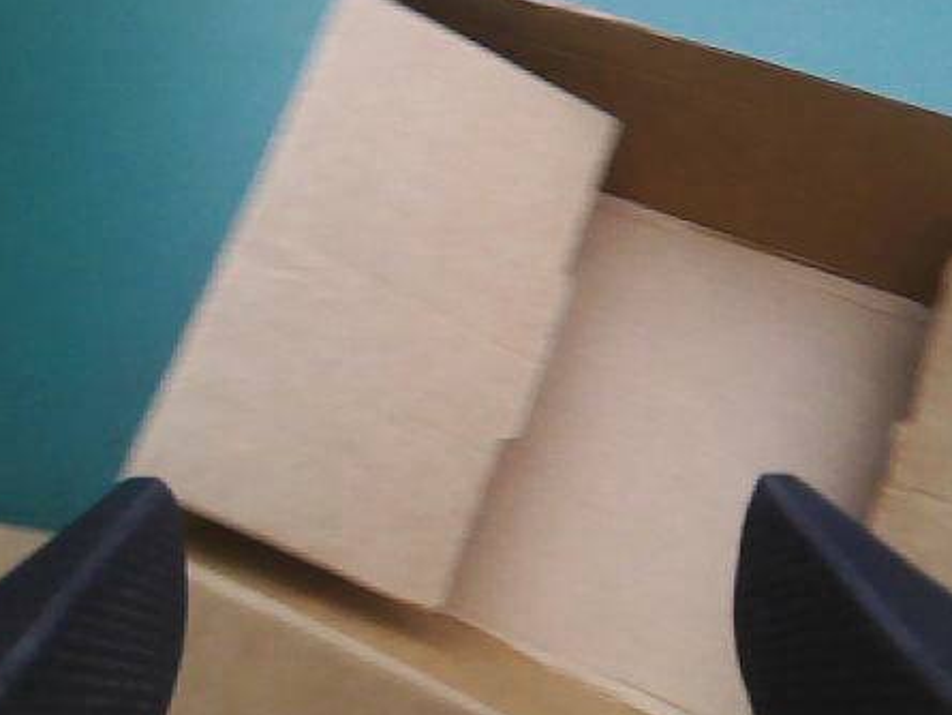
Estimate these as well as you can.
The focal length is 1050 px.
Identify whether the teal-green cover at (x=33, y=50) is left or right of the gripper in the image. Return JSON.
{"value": "left"}
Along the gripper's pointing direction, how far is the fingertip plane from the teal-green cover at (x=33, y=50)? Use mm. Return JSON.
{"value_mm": 392}
